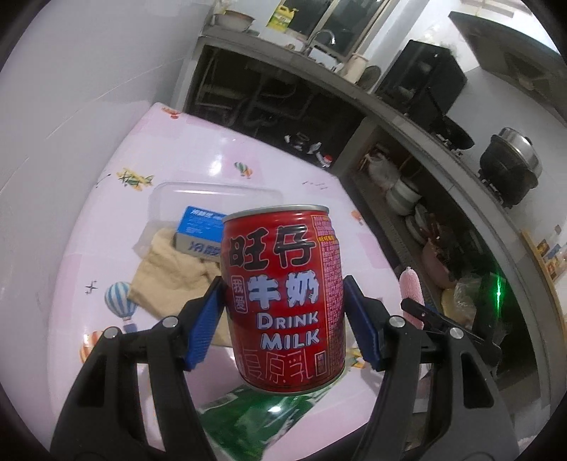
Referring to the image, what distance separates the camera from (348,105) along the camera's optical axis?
52.99 inches

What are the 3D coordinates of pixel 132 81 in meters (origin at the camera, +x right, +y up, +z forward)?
(-0.310, 0.291, 0.282)

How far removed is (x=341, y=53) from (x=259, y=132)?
0.995 metres

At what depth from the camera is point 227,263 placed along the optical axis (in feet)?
0.321

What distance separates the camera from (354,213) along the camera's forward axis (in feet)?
1.776

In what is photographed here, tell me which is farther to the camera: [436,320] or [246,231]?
[436,320]

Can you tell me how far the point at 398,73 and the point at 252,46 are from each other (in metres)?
1.049

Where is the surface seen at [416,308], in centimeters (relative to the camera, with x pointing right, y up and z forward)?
(16.9, -10.7, 23.0)

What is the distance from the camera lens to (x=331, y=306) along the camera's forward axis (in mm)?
91

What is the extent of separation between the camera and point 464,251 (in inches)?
31.16

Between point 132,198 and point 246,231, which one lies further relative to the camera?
point 132,198

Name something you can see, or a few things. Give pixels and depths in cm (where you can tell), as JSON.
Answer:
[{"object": "clear plastic container", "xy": [213, 192]}, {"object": "beige crumpled cloth", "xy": [170, 277], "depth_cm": 20.7}, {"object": "pink table", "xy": [220, 160], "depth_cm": 43.3}, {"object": "red milk can", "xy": [284, 248], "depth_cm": 8.9}, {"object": "green packet", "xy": [255, 415]}]

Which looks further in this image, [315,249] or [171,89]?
[171,89]

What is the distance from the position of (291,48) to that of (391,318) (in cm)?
168.6

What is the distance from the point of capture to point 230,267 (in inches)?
3.79

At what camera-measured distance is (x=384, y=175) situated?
1074mm

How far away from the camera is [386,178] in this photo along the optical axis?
1072 millimetres

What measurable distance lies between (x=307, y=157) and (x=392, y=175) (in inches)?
20.11
